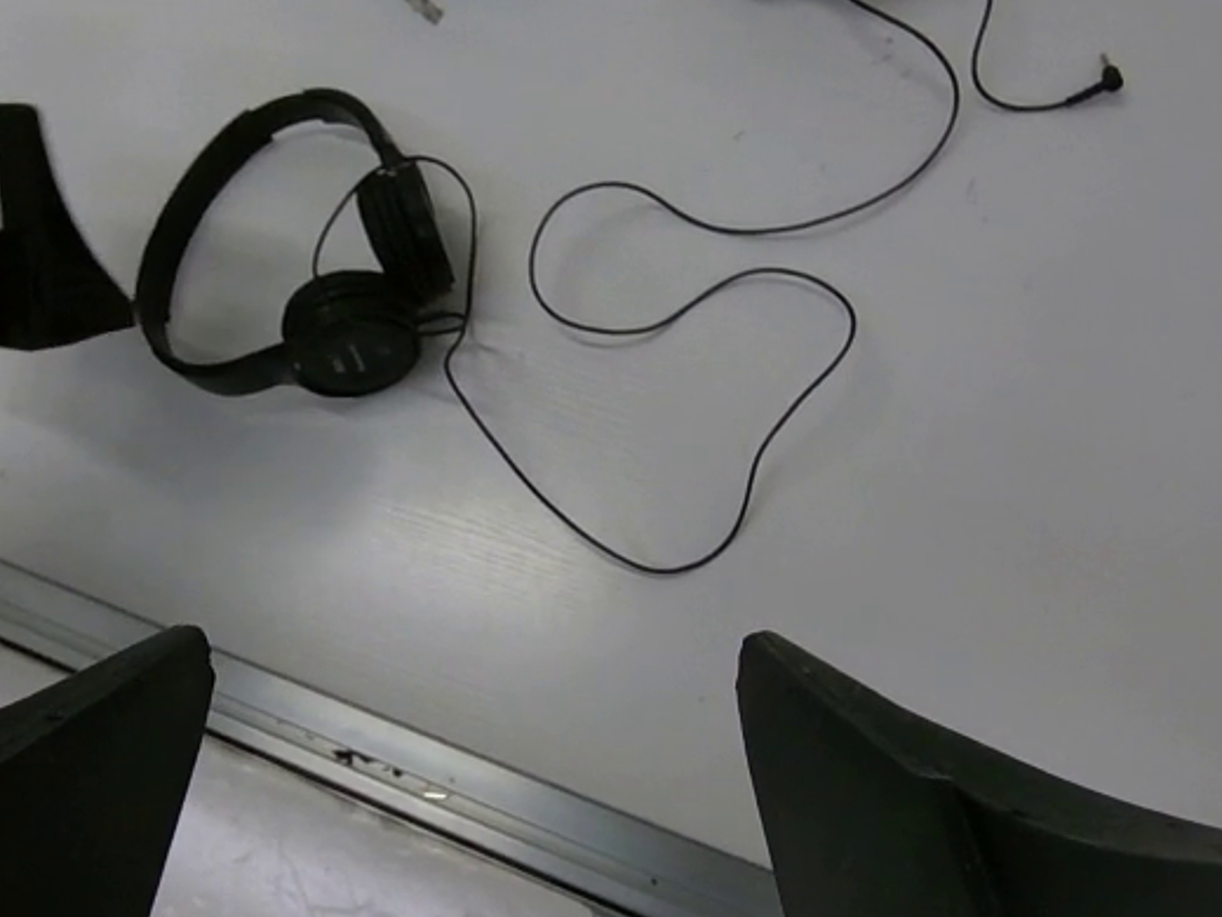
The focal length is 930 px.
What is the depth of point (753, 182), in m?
0.470
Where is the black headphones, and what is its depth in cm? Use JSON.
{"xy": [351, 328], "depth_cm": 43.9}
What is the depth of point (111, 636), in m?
0.497
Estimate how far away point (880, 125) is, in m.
0.462
